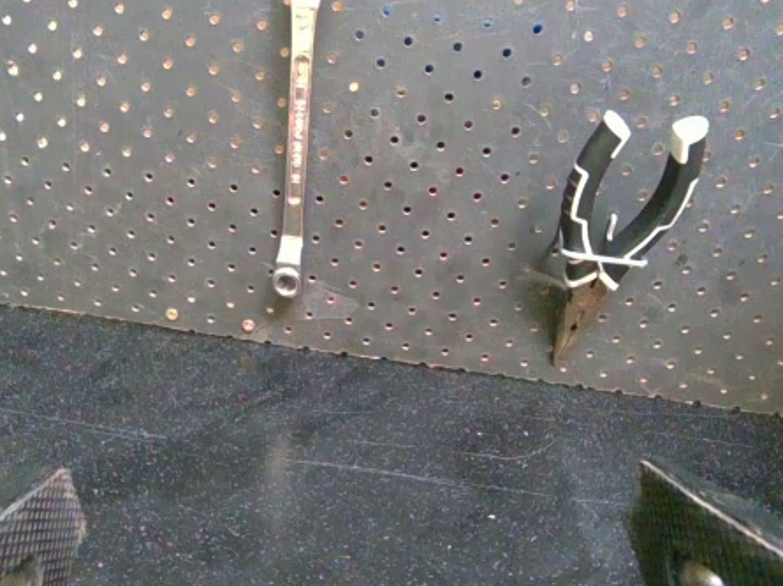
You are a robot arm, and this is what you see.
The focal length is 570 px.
To line the gripper up with the pegboard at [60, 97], it should move 179 millimeters to the left and 27 millimeters up.
The move that takes the tool tip to the silver wrench, in its own frame, is 34 millimeters to the left, 70 millimeters up and 238 millimeters forward.
Seen from the wrist camera, the pliers at [600, 259] are offset from the fingertips by 123 millimeters to the right.
The pliers at [600, 259] lie ahead of the gripper tips, along the gripper axis, by 212 millimeters.
